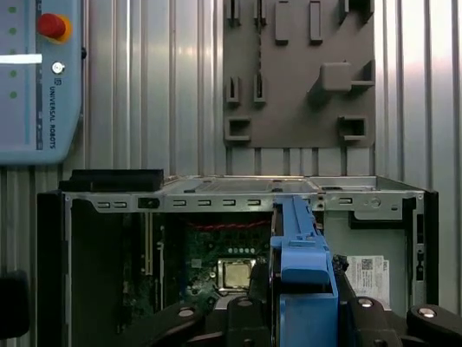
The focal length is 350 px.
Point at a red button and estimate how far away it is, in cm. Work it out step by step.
Position in the image: (50, 26)
Opposite edges: (49, 37), (54, 14)
Apparent size = √((54 − 49)² + (37 − 14)²) = 24 px
Real size ≈ 2.8 cm
Distance from the camera = focal length × real size / apparent size = 350 × 2.8 / 24 = 40.8 cm
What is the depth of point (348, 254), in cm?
31.9
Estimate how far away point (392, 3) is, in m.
0.48
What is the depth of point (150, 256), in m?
0.45
